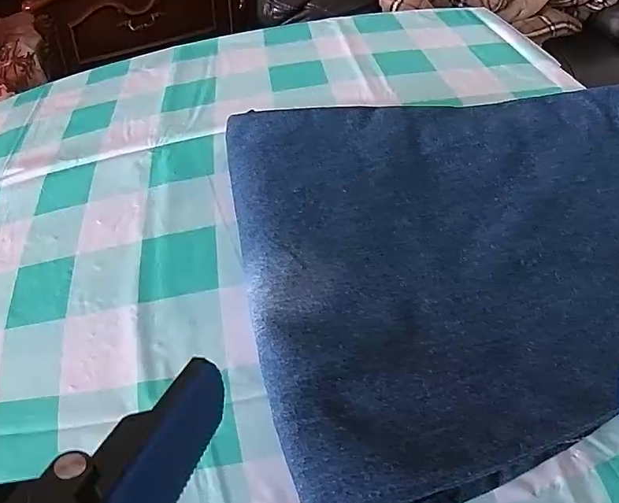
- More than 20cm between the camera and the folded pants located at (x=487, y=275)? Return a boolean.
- true
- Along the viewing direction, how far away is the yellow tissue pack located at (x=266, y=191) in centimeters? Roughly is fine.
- No yellow tissue pack in view, so I can't say.
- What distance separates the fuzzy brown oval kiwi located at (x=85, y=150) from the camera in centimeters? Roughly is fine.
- There isn't a fuzzy brown oval kiwi in this view.
